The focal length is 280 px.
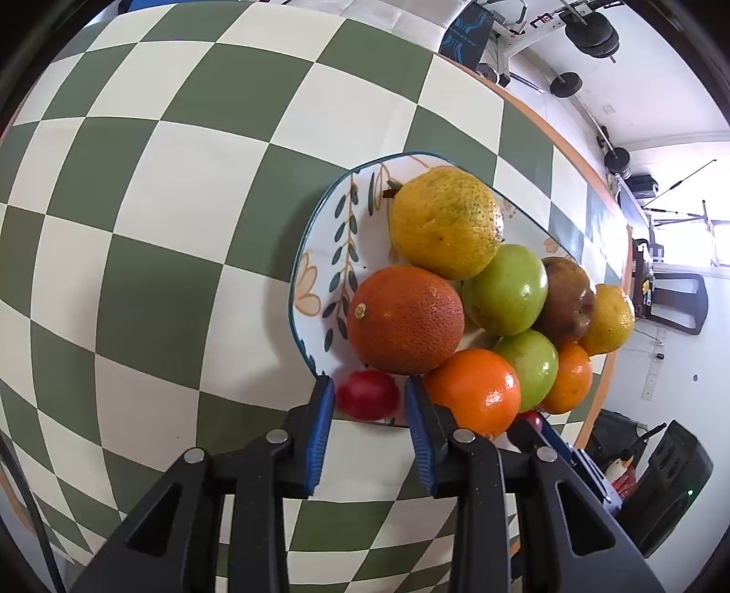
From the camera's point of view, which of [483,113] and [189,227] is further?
[483,113]

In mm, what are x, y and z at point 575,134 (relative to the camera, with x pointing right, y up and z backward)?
(1566, 1317, -1353)

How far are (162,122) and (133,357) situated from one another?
0.487 feet

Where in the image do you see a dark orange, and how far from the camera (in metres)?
(404, 313), 0.114 metres

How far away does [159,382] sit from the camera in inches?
5.20

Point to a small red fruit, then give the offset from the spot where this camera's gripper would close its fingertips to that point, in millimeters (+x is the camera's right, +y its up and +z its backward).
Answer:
[367, 394], offset (0, -7, -4)

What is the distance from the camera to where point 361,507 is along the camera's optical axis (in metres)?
0.191

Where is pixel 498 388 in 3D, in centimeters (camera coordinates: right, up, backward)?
(6.3, -3.8, -11.9)

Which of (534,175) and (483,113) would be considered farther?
(534,175)

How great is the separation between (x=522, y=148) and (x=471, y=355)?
0.210 m

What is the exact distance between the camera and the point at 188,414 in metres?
0.140

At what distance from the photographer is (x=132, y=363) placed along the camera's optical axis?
124mm

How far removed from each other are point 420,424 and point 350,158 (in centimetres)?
15.1

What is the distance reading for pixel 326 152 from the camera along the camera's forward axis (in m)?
0.150

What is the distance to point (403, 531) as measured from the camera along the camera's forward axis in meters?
0.213

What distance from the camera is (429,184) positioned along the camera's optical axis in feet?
0.382

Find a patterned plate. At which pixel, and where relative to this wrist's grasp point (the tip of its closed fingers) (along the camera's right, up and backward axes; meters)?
(319, 255), offset (-0.023, 0.061, -0.003)

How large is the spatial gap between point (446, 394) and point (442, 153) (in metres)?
0.162

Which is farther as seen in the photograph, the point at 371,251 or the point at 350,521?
the point at 350,521

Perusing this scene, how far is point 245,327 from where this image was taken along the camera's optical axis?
5.82 inches
